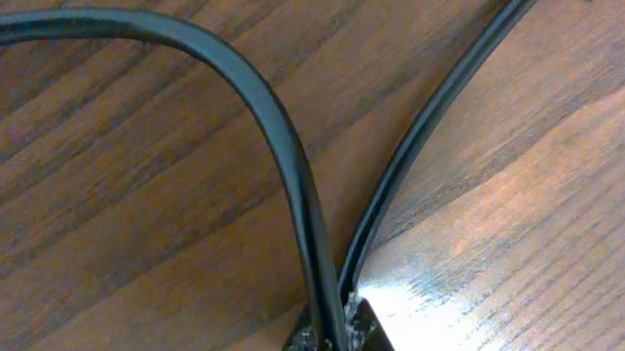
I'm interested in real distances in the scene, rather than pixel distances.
dist the spot at (143,99) to the spot at (454,69):
65 mm
the spot at (465,287) distance to camera:
101 mm
the spot at (565,107) depth value:
96 mm
measured depth of the spot at (551,339):
107 mm
depth reading for the spot at (454,69):
91 mm
the spot at (120,198) range from camera:
87 mm
straight-line distance the spot at (465,287) to the spot at (551,339):
31 mm
the spot at (441,51) depth from viewpoint:
90 mm
